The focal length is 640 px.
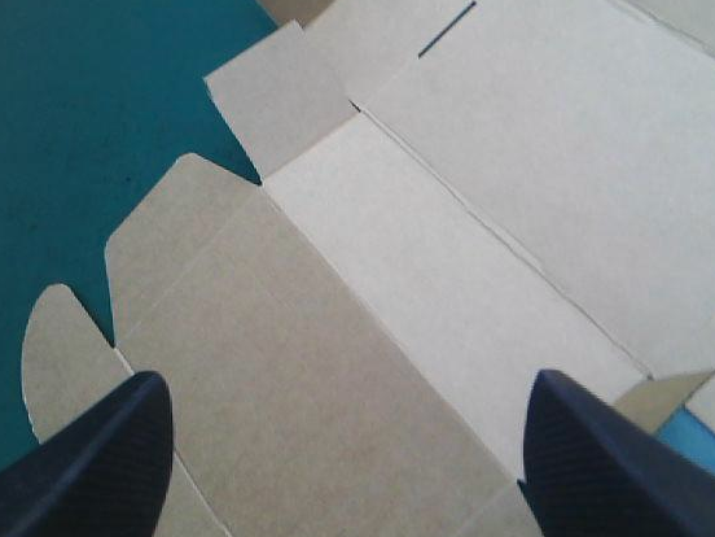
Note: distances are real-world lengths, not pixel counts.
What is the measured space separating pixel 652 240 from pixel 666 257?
0.013 m

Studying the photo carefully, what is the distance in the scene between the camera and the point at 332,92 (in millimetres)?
506

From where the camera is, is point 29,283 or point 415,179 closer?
point 415,179

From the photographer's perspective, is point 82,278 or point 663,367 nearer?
point 663,367

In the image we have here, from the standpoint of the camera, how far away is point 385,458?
422 mm

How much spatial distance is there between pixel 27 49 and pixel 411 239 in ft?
1.523

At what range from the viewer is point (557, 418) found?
10.7 centimetres

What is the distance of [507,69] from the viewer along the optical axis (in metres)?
0.472

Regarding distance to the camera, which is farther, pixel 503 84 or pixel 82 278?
pixel 82 278

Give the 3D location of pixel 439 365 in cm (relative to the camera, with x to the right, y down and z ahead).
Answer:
(5.4, 6.3, 42.6)

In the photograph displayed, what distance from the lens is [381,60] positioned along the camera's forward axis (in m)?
0.511

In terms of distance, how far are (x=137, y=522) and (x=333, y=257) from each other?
374mm

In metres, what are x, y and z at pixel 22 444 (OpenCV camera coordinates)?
(-0.277, 0.145, 0.530)

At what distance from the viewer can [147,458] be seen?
0.108m

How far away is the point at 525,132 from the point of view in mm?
453

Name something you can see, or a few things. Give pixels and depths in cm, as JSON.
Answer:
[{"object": "box", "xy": [443, 227], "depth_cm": 45.2}]

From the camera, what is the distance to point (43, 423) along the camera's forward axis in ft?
1.734

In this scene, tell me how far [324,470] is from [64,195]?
354 millimetres
